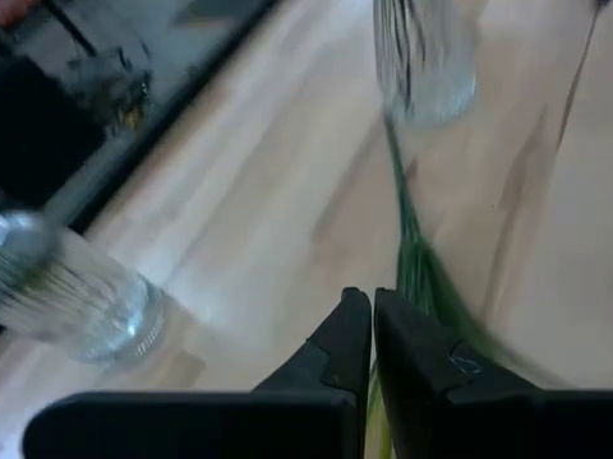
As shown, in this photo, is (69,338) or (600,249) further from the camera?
(69,338)

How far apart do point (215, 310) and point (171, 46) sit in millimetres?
3189

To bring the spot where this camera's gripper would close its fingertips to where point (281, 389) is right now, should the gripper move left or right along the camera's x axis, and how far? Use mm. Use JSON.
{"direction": "left", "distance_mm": 21}

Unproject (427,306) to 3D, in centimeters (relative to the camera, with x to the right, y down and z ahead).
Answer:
(6.2, 4.0, 20.8)

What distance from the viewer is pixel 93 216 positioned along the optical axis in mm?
393

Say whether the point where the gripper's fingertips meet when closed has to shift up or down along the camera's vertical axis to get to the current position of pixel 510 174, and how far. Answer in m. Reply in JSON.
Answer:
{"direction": "up", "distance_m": 0.053}

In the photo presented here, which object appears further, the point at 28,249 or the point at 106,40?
the point at 106,40

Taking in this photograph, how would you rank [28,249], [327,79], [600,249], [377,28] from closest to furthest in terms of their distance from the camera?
1. [600,249]
2. [28,249]
3. [377,28]
4. [327,79]

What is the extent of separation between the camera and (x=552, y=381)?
0.168m

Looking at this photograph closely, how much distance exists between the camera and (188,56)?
2.780m

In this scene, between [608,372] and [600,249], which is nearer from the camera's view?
[608,372]

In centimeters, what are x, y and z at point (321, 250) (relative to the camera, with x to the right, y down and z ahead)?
(1.0, 1.3, 26.3)

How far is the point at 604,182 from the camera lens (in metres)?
0.209

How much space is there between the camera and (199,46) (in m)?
2.814

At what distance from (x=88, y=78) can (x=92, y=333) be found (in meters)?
3.303

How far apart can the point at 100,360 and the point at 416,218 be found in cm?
21.5

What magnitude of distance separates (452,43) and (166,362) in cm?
27.5

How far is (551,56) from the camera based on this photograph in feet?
0.912

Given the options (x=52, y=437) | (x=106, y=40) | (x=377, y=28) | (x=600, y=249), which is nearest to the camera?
(x=52, y=437)

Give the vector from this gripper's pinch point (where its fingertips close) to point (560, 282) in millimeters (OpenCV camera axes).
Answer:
(104, 5, 81)

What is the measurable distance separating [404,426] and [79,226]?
38.3 cm

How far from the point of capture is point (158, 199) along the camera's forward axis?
0.372 meters

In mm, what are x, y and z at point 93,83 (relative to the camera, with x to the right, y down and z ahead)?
(-1501, -1036, 3029)

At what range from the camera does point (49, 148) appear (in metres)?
2.324

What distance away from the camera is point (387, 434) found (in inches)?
7.21

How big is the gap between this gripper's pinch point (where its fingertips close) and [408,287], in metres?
0.118

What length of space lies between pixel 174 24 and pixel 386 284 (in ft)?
11.767
